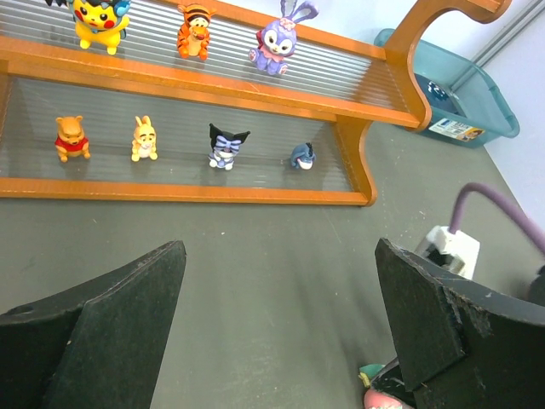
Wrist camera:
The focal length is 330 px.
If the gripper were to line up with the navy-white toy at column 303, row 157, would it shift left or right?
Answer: Right
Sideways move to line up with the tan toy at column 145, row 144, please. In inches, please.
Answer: 6.1 in to the left
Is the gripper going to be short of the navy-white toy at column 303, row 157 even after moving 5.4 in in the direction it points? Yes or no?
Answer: Yes
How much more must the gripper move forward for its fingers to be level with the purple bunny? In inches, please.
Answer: 10.0 in
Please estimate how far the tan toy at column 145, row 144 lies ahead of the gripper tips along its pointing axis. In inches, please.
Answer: 8.5 in
